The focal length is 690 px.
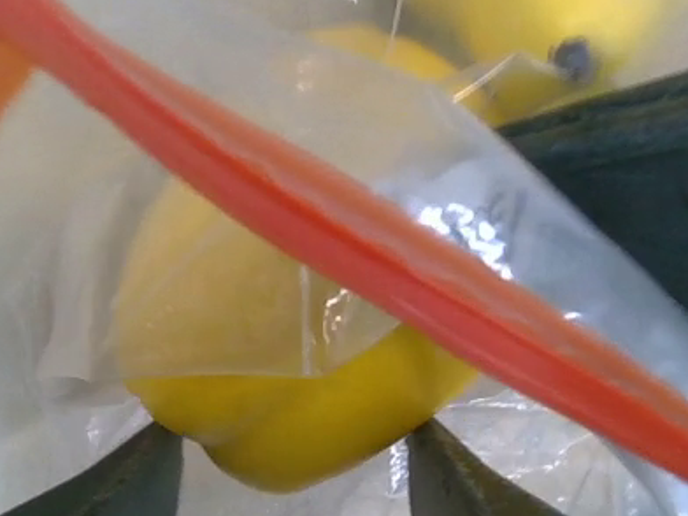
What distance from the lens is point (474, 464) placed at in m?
0.109

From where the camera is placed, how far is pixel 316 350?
0.119m

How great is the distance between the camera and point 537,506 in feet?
0.299

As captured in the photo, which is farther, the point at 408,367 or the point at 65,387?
the point at 65,387

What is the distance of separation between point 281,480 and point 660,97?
3.70 inches

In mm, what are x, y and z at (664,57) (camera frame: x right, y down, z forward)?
(68, -43, 150)

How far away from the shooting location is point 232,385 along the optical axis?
0.120 meters

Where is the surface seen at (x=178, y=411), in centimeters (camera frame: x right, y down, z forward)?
(-3.0, 2.8, 12.1)

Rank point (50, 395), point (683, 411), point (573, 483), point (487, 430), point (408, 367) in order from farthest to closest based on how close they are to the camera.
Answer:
1. point (573, 483)
2. point (487, 430)
3. point (50, 395)
4. point (408, 367)
5. point (683, 411)

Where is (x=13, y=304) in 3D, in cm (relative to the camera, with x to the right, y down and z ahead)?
(-7.0, 1.0, 14.3)

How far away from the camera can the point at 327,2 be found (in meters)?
0.169

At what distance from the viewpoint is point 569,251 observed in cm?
9.9

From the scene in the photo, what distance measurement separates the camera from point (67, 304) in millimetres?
147

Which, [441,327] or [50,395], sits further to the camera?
[50,395]

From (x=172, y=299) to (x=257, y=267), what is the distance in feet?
0.054

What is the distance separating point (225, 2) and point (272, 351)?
8.2cm

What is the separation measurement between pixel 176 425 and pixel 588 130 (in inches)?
3.35

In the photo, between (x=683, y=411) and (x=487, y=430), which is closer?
(x=683, y=411)

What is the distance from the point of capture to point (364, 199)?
0.332 ft

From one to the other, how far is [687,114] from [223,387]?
0.083m

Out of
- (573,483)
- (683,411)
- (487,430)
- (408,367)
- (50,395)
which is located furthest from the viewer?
(573,483)

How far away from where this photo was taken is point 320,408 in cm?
12.3
